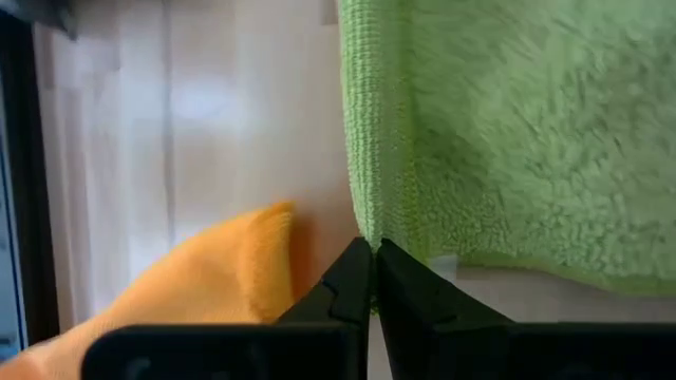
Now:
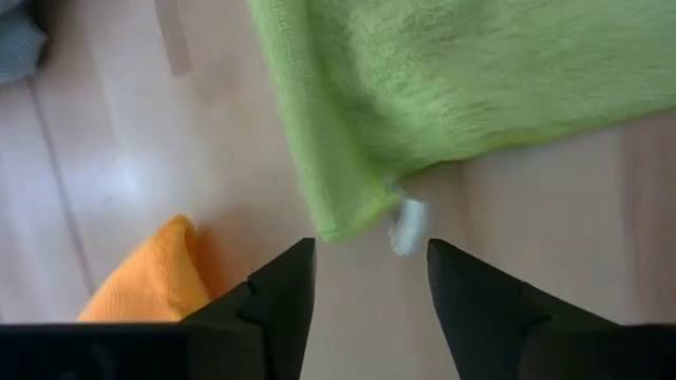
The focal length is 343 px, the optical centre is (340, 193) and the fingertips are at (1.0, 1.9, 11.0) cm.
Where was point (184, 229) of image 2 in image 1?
[289, 217]
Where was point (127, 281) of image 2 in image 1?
[212, 250]
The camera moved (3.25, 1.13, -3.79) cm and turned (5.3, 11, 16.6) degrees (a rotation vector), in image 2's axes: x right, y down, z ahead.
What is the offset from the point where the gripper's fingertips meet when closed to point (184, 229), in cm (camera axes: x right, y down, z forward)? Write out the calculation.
In image 1: (289, 217)
Lens distortion: small
With the camera's turn undone = (289, 217) rotated by (-5.3, -11, -16.6) degrees = (233, 275)
Parallax in x = 233 - 184 = 49 px
Pixels from centre = 233 - 340 = -107 px
Depth = (focal length × move right - pixels from centre × move ahead) / parallax = (343 × 3.25 - (-107) × (-3.79)) / 49 = (1114.75 - 405.53) / 49 = 709.22 / 49 = 14.5 cm
Right of the camera = (x - centre x) × depth / focal length = (184 - 340) × 14.5 / 343 = -6.6 cm
Down from the camera = (y - centre y) × depth / focal length = (229 - 193) × 14.5 / 343 = 1.5 cm
Offset = (right, down, depth) - fingertips = (-6.6, 1.5, 14.5) - (1.0, 1.9, 11.0) = (-7.6, -0.4, 3.5) cm
Between the fingers? no
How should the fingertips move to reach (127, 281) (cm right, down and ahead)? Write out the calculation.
In image 1: (212, 250)
Lens distortion: small
With the camera's turn undone = (212, 250) rotated by (-5.3, -11, -16.6) degrees = (157, 339)
Parallax in y = 339 - 281 = 58 px
Pixels from centre = 339 - 193 = 146 px
Depth = (focal length × move down - pixels from centre × move ahead) / parallax = (343 × 1.13 - 146 × (-3.79)) / 58 = (387.59 - (-553.34)) / 58 = 940.93 / 58 = 16.2 cm
Right of the camera = (x - centre x) × depth / focal length = (127 - 340) × 16.2 / 343 = -10.1 cm
Down from the camera = (y - centre y) × depth / focal length = (281 - 193) × 16.2 / 343 = 4.2 cm
Offset = (right, down, depth) - fingertips = (-10.1, 4.2, 16.2) - (1.0, 1.9, 11.0) = (-11.1, 2.3, 5.2) cm
Between the fingers? no
